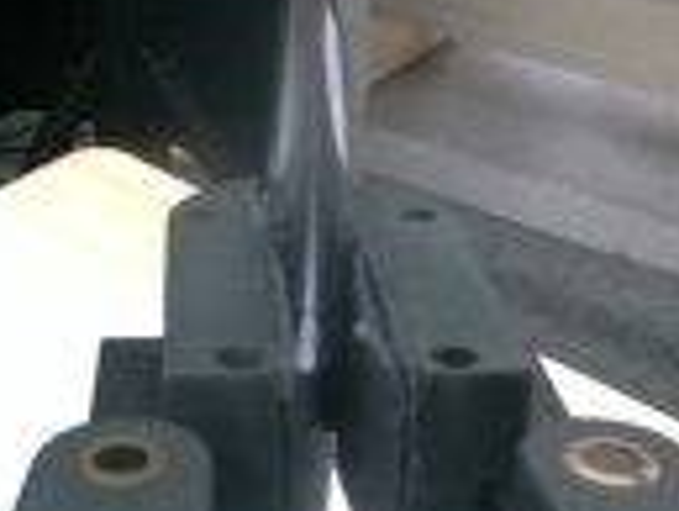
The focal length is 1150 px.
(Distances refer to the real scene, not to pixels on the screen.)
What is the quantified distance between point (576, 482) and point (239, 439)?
0.022 metres

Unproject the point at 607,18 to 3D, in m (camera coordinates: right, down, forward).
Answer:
(0.337, -0.304, 1.498)

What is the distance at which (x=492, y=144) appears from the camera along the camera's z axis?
75.02 inches

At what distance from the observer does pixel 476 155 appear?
188.8 cm

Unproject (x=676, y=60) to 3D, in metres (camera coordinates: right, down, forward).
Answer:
(0.414, -0.244, 1.472)

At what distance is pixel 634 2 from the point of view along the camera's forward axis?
1467mm

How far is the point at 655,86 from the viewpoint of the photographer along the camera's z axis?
59.27 inches

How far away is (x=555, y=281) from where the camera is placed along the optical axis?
161.8 cm

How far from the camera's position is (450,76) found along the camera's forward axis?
2.101 meters

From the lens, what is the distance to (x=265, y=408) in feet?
0.257

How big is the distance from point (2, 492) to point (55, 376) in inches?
2.29

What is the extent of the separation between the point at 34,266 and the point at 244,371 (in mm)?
424

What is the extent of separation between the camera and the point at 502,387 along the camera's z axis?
0.078 meters

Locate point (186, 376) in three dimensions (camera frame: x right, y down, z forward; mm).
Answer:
(-10, 8, 77)

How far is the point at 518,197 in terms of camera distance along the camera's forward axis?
5.847ft
